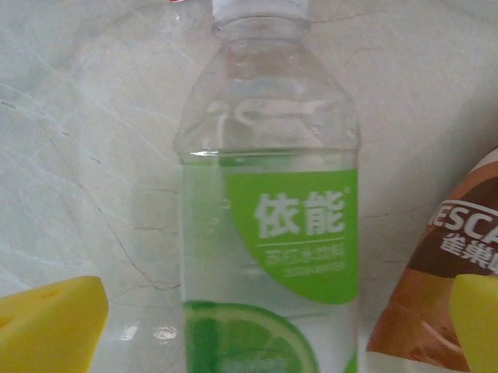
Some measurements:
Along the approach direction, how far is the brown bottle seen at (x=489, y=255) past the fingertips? ~0.022 m
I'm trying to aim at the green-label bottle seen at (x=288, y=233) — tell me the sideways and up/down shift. 0.003 m to the right, then 0.013 m up
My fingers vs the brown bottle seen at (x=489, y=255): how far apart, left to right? 0.072 m to the right
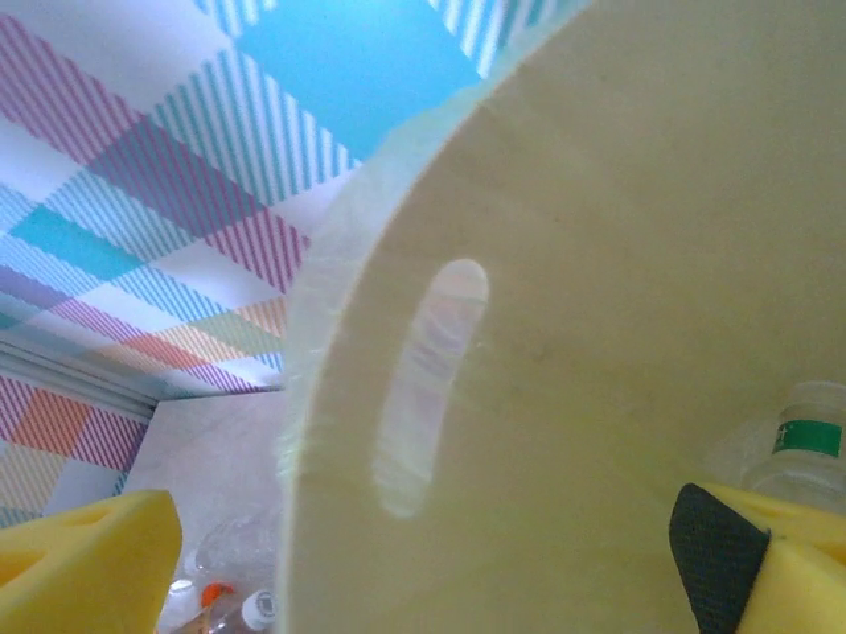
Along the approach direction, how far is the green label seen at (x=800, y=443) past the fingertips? ~0.161 m
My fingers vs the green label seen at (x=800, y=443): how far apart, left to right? 0.212 m to the right
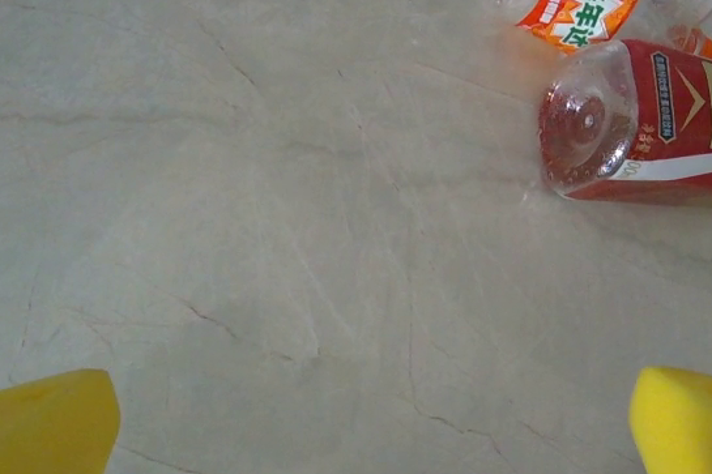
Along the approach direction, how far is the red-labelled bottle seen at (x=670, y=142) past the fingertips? ~0.121 m
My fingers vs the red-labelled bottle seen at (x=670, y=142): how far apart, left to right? 0.118 m to the right
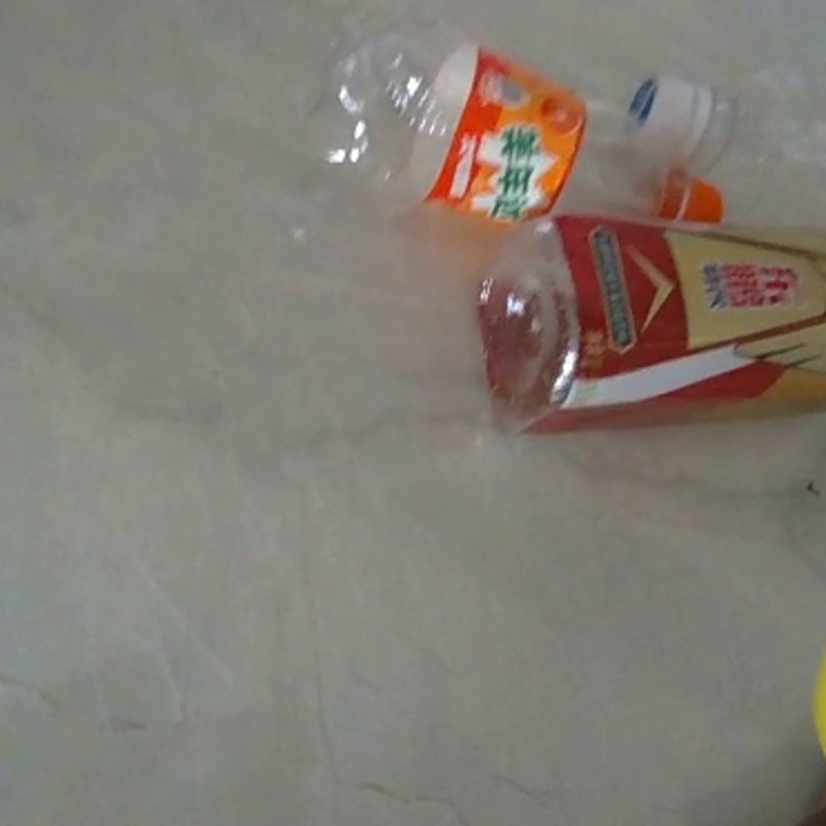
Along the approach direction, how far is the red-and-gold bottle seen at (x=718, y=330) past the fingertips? ~0.166 m
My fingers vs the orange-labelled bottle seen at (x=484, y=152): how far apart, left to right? 0.036 m to the right
